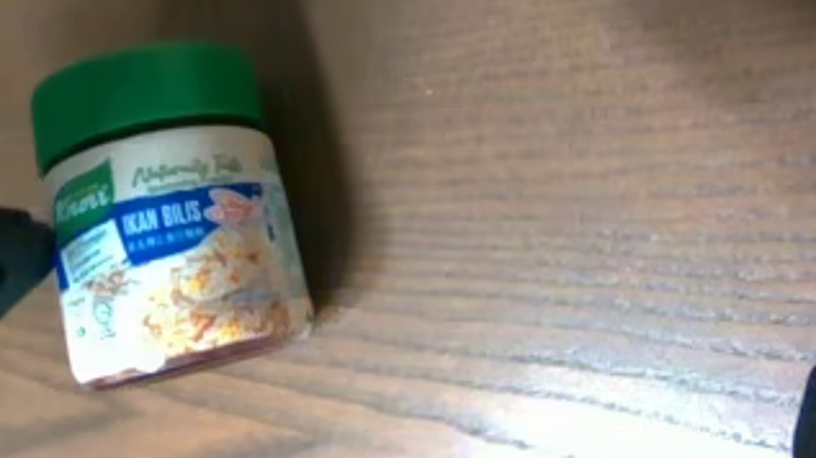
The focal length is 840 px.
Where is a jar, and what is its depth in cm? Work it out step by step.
Location: (194, 304)
Edge pixels: (128, 47), (197, 364)
Size in pixels = √((197 - 128)² + (364 - 47)²) = 324 px
Real size ≈ 8.2 cm
Distance from the camera = focal length · real size / size in pixels = 840 · 8.2 / 324 = 21.3 cm
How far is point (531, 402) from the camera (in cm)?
21.4
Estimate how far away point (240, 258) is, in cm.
21.0
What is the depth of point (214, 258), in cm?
20.7
